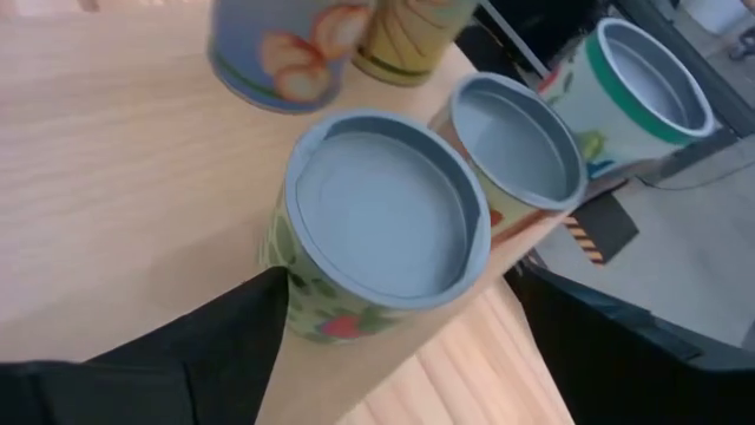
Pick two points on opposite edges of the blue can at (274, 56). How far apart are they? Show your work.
Real span ~ 6.3 cm
Opposite edges: (210, 56), (349, 56)
Apparent span = 349 - 210 = 139 px
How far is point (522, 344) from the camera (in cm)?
35.9
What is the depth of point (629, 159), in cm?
16.2
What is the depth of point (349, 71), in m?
0.217
